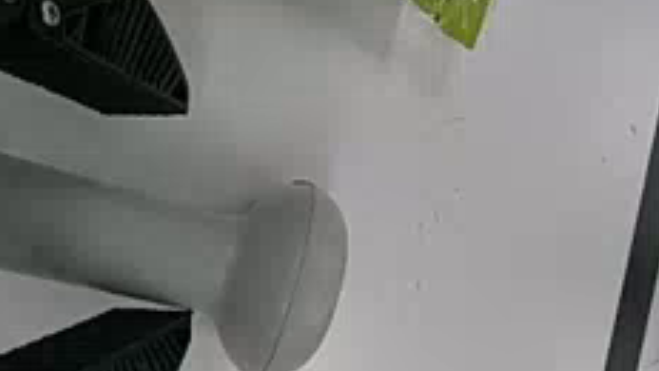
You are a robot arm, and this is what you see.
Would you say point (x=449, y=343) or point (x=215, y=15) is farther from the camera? Point (x=449, y=343), by depth.
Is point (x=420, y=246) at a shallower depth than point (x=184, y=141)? No.
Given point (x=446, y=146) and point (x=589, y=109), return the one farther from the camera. Point (x=589, y=109) sits farther back.
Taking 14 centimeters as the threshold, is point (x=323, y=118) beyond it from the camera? Yes.
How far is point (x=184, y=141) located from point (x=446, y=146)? Best guess: 14.1 centimeters.
